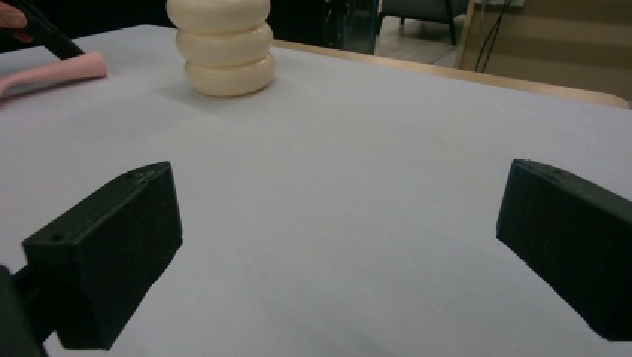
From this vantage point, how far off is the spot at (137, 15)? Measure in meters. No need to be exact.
0.84

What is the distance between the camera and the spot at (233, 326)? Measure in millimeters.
144

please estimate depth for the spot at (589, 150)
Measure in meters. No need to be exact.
0.25

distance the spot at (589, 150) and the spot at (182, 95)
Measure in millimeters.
385

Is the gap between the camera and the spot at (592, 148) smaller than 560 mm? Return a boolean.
true

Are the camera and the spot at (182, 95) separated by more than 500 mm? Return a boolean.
false

